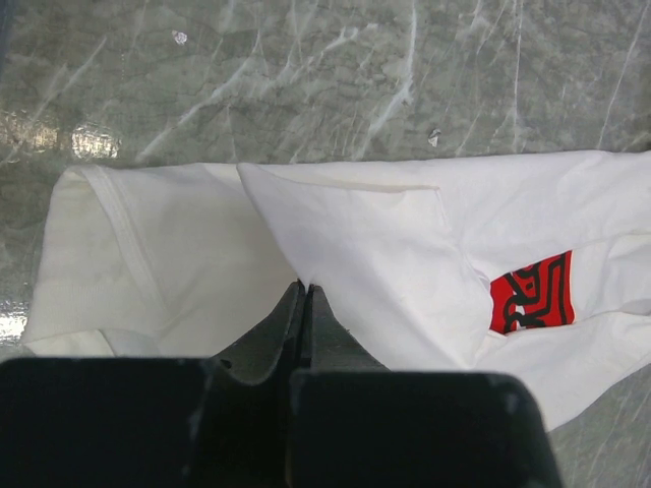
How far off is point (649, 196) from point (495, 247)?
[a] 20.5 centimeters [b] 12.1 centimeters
a

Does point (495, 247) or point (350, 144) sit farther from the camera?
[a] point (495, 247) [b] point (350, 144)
a

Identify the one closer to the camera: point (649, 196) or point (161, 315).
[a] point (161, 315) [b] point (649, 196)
a

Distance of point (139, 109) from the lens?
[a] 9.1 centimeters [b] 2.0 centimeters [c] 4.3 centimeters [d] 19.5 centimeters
d

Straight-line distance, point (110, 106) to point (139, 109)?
1.3 centimeters

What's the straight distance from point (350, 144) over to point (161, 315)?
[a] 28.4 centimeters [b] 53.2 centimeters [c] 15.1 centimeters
c

